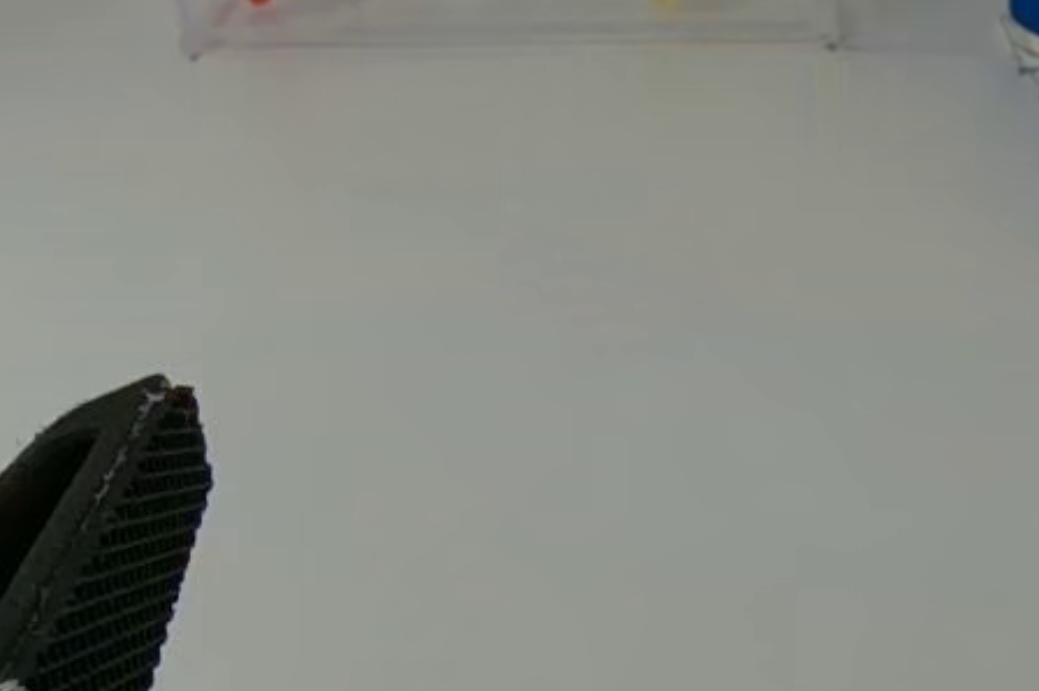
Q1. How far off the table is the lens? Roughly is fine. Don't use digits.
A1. twenty-two centimetres

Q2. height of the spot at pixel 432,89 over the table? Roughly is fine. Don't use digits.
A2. zero centimetres

